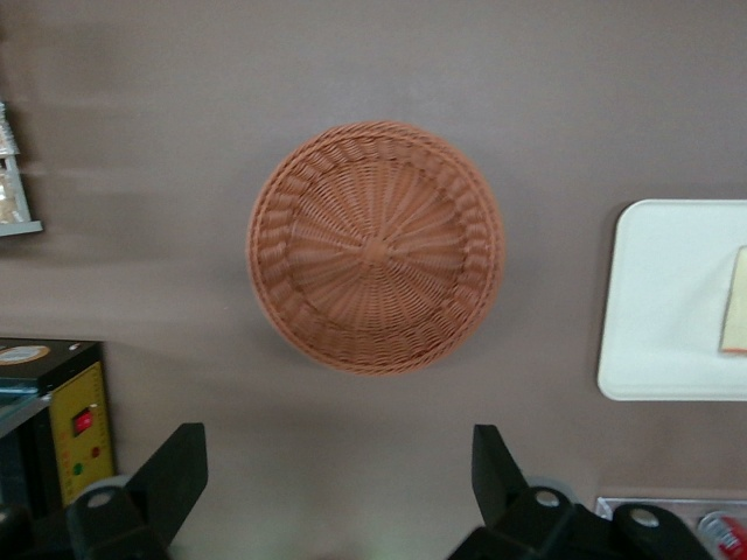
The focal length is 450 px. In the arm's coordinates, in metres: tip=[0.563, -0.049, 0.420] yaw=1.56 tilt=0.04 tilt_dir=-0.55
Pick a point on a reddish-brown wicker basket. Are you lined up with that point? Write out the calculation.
Reddish-brown wicker basket: at (375, 238)
Going straight down, the gripper lands at: (372, 261)
Error right in the image ≈ 0.005 m
Error up in the image ≈ 0.028 m
Image right, in the arm's axes = (cos(yaw), sin(yaw)) = (cos(1.56), sin(1.56)) = (0.011, 1.000)
Image up, in the arm's axes = (-sin(yaw), cos(yaw)) = (-1.000, 0.011)
Move = error right × image right + error up × image up = 0.005 × (0.011, 1.000) + 0.028 × (-1.000, 0.011) = (-0.028, 0.005) m
Goal = tip + move = (0.563, -0.049) + (-0.028, 0.005) = (0.535, -0.044) m
Distance to move = √((-0.028)² + 0.005²) = 0.028 m
Lined up (within 0.02 m)? 0.028 ≥ 0.02, so no
